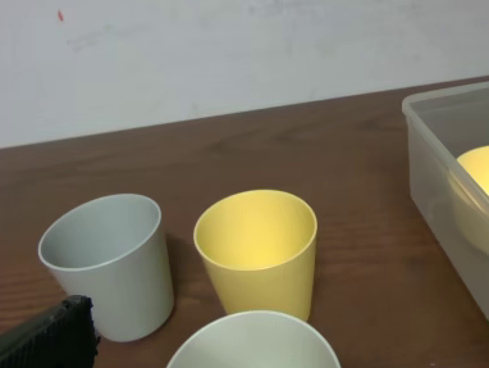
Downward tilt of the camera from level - 34°
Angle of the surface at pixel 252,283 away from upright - 5°
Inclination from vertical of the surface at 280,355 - 8°
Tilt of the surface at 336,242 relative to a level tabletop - 0°
